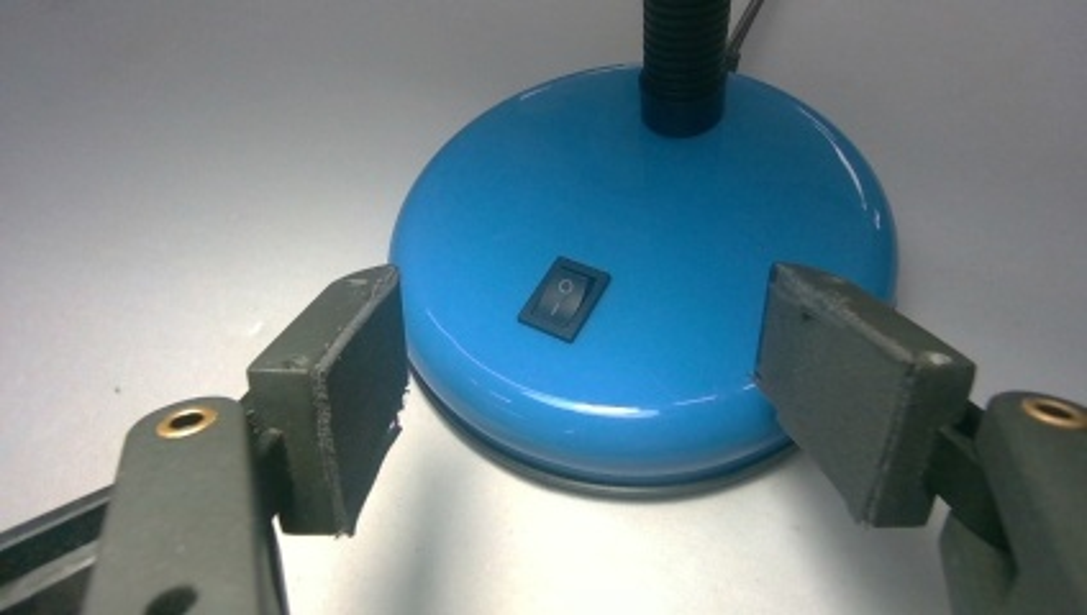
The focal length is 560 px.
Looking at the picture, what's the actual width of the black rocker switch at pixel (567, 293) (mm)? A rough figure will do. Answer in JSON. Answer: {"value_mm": 14}
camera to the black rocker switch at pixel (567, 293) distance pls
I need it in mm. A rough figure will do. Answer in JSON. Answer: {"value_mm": 136}
